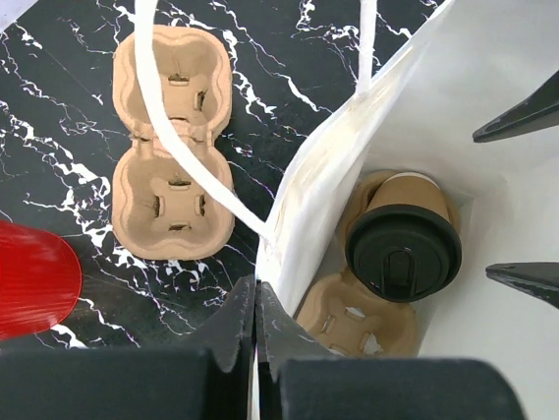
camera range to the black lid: 30 cm
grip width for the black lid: 9 cm
